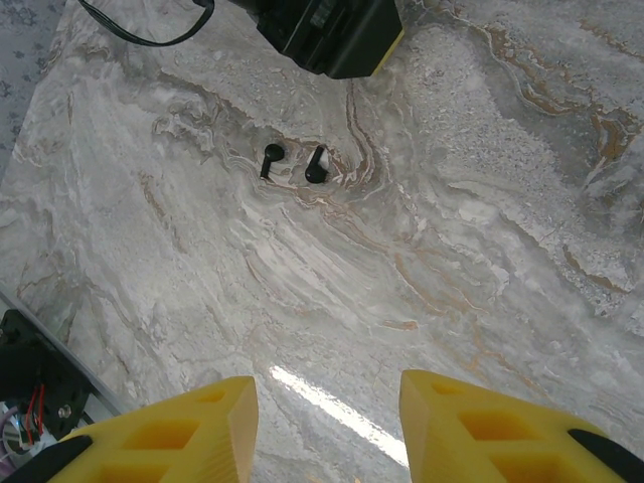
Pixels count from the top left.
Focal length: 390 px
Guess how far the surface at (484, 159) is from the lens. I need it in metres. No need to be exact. Roughly 0.26 metres from the viewpoint.
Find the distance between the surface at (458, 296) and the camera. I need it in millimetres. About 258 millimetres.
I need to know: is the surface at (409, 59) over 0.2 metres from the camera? yes
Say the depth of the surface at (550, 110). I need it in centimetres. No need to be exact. Somewhere near 25 centimetres.
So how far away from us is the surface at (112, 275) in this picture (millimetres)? The depth is 431 millimetres.
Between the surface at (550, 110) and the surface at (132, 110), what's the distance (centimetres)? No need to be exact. ~43 centimetres
